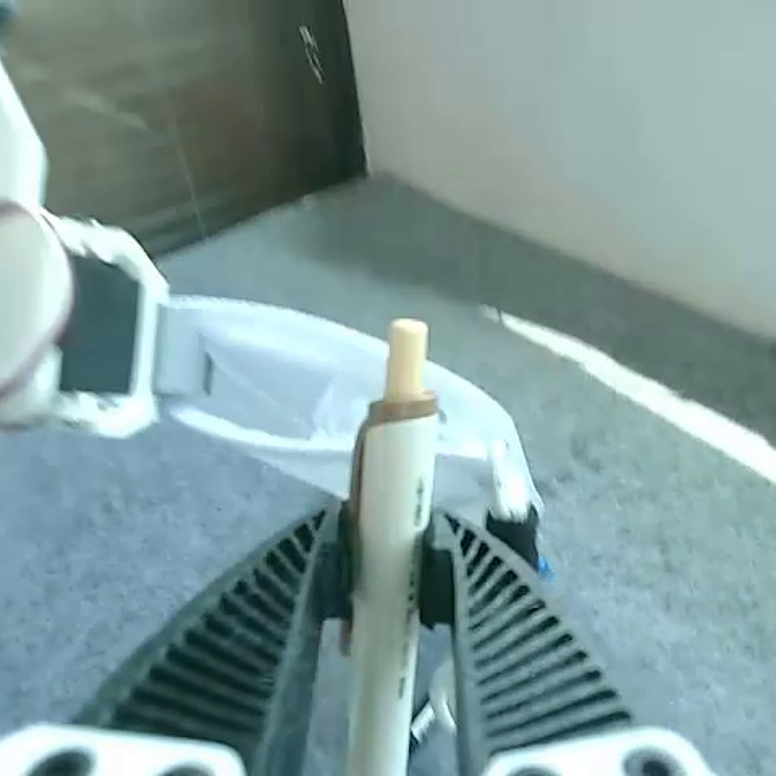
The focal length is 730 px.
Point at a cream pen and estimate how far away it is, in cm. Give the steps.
Location: (385, 535)
Endpoints: (354, 546), (419, 550)
Size in pixels = sqrt((419 - 354)**2 + (550 - 546)**2) = 65 px
True size ~ 1.1 cm
Depth = focal length * true size / size in pixels = 730 * 1.1 / 65 = 12.4 cm
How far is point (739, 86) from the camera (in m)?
0.451
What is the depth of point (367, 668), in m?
0.123
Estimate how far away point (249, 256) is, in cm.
64.9
